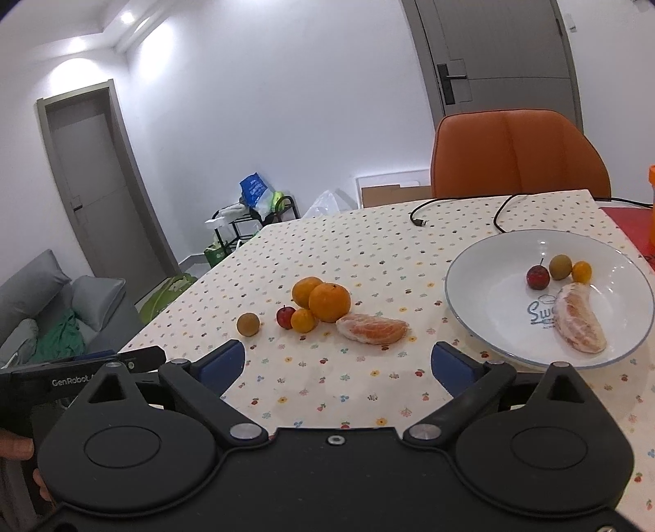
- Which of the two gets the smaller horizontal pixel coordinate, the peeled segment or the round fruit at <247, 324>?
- the round fruit
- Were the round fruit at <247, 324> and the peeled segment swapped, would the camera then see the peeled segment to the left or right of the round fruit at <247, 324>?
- left
